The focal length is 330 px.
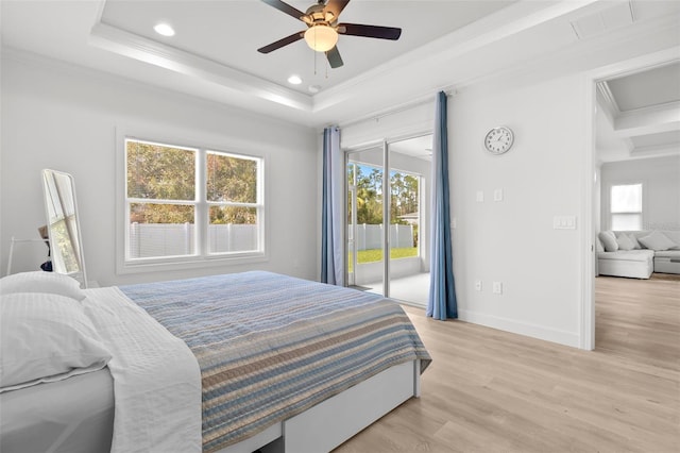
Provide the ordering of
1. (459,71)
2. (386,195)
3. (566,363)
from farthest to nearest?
1. (386,195)
2. (459,71)
3. (566,363)

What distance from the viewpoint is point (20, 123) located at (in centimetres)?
300

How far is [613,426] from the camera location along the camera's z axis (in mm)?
1788

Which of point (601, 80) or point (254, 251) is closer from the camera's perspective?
point (601, 80)

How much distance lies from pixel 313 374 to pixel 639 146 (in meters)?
9.07

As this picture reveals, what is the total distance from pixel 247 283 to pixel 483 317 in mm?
2545

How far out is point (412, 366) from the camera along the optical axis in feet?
6.82

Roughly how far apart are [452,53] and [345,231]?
9.34 feet

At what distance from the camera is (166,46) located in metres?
3.24

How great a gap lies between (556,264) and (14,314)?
3.68m

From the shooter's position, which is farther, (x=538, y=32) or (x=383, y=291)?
(x=383, y=291)

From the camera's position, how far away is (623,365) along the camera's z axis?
256 cm

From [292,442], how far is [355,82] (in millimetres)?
3677

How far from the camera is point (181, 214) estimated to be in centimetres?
405

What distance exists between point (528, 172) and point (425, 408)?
8.11ft

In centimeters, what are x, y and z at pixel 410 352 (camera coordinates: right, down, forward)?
(43, 76, 200)

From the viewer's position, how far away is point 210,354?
4.10 feet

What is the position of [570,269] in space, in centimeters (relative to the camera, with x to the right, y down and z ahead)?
(209, 39, 301)

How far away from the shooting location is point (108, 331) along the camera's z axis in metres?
1.38

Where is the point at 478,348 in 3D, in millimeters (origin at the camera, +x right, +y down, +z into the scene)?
(1221, 1071, 2916)

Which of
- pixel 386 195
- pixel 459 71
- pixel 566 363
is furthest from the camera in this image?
pixel 386 195

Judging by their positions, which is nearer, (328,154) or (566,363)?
(566,363)

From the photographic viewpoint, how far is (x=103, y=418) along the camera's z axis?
97 centimetres
